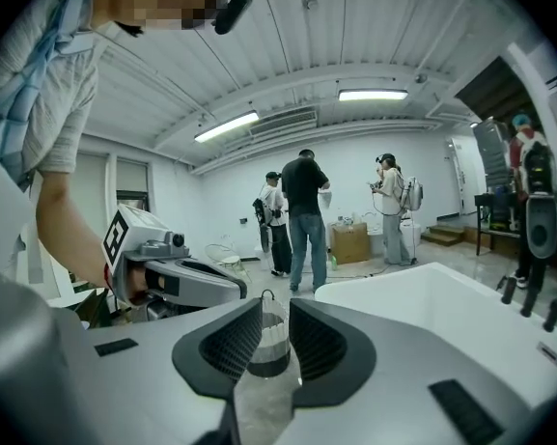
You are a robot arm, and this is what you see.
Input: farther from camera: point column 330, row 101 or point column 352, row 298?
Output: Point column 330, row 101.
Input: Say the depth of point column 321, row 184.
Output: Around 1.47m.
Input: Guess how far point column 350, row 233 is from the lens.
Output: The camera is 2.30m from point column 350, row 233.
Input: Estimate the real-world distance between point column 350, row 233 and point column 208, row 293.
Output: I'd say 2.52m.
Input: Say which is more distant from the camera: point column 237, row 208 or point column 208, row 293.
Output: The farther one is point column 237, row 208.
